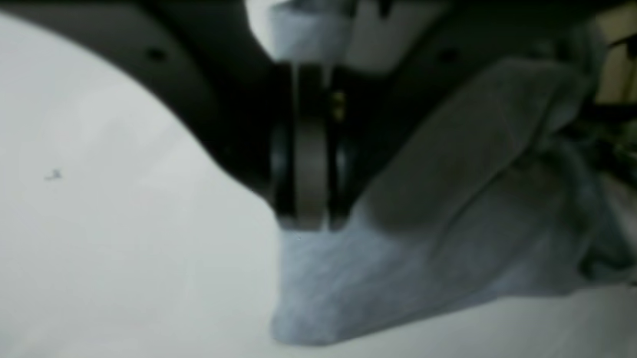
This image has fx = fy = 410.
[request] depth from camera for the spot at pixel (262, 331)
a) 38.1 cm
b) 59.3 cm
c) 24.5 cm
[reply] c)
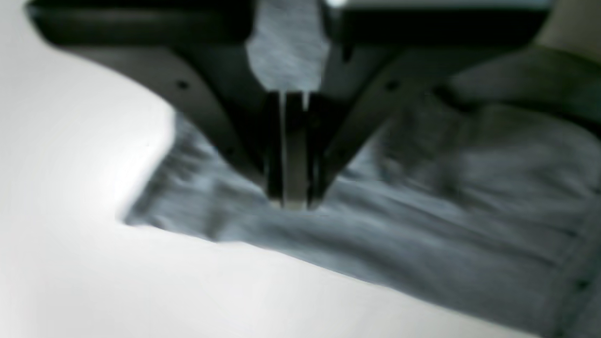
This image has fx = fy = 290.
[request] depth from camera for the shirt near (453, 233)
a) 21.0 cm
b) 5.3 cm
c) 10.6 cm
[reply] a)
